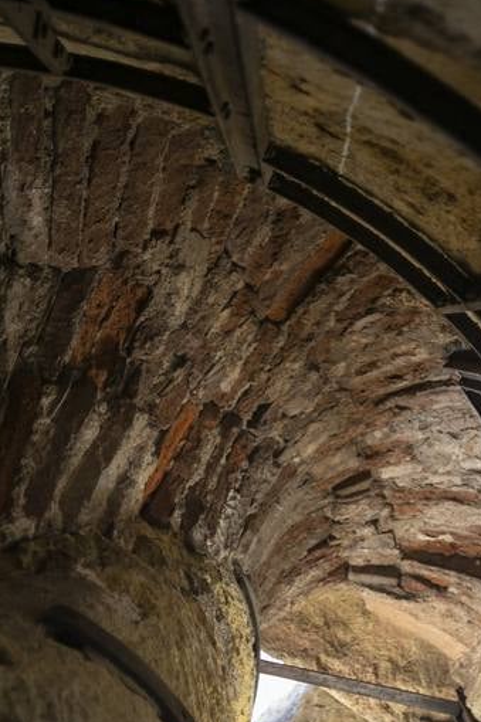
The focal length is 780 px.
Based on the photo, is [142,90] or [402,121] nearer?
[402,121]

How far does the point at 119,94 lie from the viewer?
69.5 inches

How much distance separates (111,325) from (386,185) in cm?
97

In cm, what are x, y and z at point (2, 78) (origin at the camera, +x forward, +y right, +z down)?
(178, -53, -63)

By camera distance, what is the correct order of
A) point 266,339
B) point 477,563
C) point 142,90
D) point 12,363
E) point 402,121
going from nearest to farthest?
point 402,121 < point 142,90 < point 12,363 < point 266,339 < point 477,563

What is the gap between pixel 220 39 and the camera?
1272mm

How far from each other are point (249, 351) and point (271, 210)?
1.84ft

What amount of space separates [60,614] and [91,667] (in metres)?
0.14

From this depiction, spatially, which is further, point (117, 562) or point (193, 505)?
point (193, 505)

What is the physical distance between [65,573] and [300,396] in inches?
54.8

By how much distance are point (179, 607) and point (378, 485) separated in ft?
5.53

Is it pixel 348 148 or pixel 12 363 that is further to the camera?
pixel 12 363

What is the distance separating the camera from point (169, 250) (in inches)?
92.3

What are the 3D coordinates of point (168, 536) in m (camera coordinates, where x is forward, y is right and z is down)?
(2.69, -0.25, 0.62)

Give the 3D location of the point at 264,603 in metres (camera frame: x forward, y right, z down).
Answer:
(3.83, 0.12, 1.22)

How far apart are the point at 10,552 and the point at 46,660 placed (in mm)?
510

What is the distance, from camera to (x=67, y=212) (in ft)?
6.66

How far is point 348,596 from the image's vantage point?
5382 millimetres

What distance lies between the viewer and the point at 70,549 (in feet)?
6.99

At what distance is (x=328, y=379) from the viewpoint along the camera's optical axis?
3176 millimetres

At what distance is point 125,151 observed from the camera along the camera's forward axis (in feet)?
6.74

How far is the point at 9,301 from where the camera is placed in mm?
2003

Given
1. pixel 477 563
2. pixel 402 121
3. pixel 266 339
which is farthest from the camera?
pixel 477 563
